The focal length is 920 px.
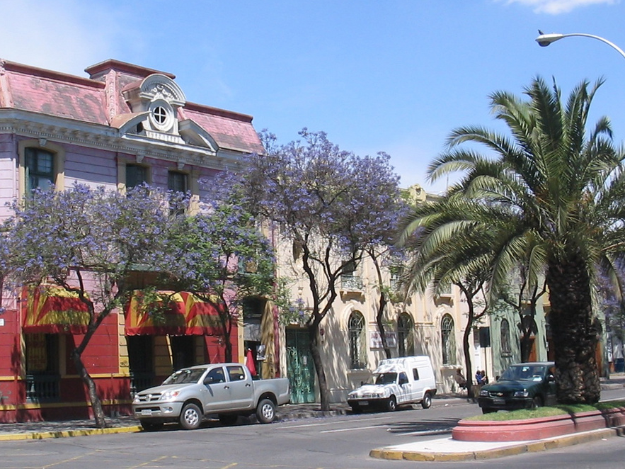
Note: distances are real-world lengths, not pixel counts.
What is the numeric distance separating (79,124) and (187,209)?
465 cm

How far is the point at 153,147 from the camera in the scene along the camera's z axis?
3064 centimetres

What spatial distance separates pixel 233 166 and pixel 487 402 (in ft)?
43.2

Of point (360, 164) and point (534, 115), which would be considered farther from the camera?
point (360, 164)

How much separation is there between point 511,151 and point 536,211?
142 cm

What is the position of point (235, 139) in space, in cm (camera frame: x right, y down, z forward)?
(-295, -364, 3481)

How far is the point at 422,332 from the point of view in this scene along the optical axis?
144ft

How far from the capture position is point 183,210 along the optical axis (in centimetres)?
2729

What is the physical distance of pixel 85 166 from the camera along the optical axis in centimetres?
2891

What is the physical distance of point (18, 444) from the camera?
20.8 metres

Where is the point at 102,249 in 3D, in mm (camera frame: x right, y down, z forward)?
(-5564, 391, 24029)

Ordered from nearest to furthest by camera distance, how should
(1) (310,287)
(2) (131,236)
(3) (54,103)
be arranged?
(2) (131,236) → (3) (54,103) → (1) (310,287)

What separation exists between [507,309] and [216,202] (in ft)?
78.4

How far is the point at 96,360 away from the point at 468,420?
1403 centimetres

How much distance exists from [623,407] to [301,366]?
55.2 feet

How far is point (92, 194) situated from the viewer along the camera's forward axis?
81.6ft

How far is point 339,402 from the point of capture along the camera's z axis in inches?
1460

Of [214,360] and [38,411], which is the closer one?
[38,411]

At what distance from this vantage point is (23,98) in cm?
2774

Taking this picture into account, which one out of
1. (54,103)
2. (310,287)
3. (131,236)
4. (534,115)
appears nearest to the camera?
(534,115)

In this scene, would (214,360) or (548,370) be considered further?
(214,360)

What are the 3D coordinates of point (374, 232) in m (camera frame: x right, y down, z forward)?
(1.96, -0.06, 29.53)

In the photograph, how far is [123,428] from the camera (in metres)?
24.6
